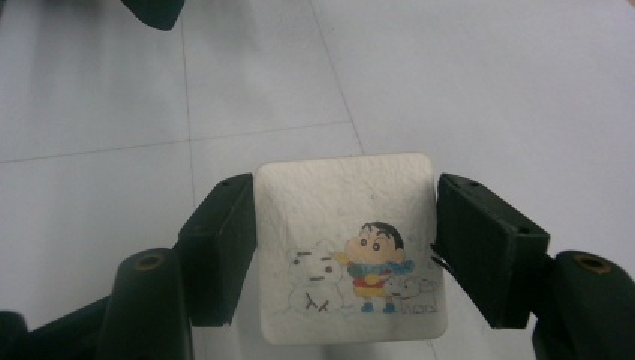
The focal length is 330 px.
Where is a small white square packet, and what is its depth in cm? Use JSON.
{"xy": [351, 276], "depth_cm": 8.5}
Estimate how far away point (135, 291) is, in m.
0.056
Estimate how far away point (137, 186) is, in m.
0.158
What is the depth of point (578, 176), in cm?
19.2
